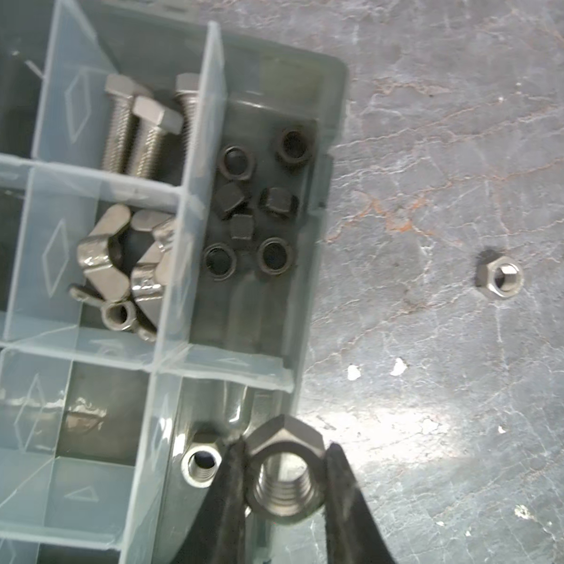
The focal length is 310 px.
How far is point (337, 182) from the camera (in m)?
0.200
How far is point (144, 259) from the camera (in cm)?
18.0
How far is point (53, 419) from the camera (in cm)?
17.5
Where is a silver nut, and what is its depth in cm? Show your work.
Location: (498, 277)
Edge pixels: (478, 288), (521, 270)
Size in pixels = √((521 - 478)² + (288 - 270)²) = 47 px
Real size ≈ 2.9 cm
Distance from the camera = focal length × real size / size in pixels = 310 × 2.9 / 47 = 19.1 cm
